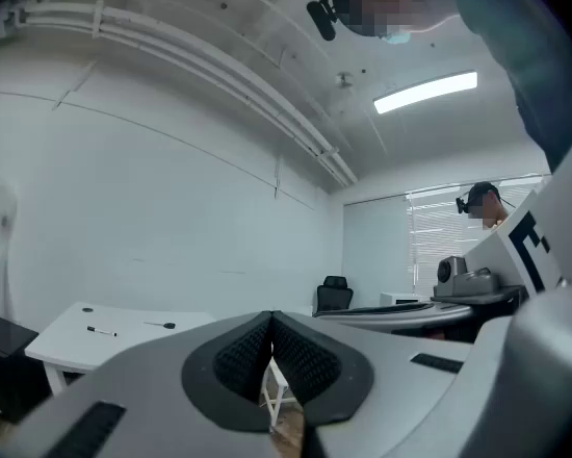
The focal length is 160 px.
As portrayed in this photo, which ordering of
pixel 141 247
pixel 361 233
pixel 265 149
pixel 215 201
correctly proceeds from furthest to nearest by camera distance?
pixel 361 233 → pixel 265 149 → pixel 215 201 → pixel 141 247

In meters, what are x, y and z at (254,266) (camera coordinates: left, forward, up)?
(0.328, 1.583, -0.397)

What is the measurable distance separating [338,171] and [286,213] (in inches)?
45.42

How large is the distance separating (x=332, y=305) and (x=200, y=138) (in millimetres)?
2579

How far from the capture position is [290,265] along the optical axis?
77.64 inches

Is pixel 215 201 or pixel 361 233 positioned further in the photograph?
pixel 361 233

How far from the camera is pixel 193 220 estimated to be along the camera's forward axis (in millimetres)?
1196

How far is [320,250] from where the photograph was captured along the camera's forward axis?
8.252ft

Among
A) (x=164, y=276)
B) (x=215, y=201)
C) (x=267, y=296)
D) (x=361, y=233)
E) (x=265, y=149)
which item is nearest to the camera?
(x=164, y=276)

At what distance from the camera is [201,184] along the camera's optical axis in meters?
1.269

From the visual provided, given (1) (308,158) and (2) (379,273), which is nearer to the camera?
(2) (379,273)

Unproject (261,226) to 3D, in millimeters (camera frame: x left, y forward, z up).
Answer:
(269, 1714, 29)

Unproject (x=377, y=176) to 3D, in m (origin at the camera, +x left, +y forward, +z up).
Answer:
(-1.530, 2.420, 0.880)

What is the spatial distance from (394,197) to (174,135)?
2864mm

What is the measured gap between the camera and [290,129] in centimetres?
167.3

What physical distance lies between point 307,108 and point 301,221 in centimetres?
176.6

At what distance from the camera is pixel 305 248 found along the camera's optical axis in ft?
7.296

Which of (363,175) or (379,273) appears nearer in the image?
(379,273)

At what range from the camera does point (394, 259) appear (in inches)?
77.10

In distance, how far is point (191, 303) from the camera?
1.085 metres

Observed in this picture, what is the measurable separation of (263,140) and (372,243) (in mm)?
2119

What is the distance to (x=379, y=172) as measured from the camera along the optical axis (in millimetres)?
2407

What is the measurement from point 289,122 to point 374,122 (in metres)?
1.727
